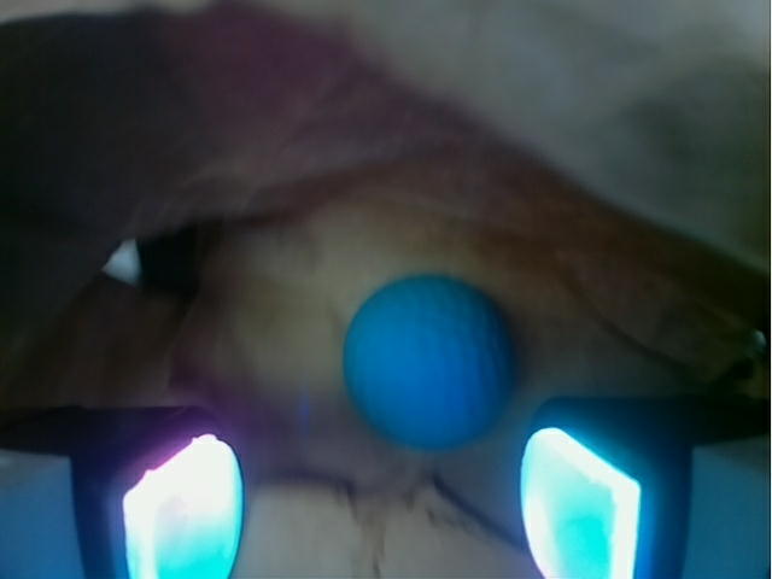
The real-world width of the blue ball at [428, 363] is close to 4.0 cm.
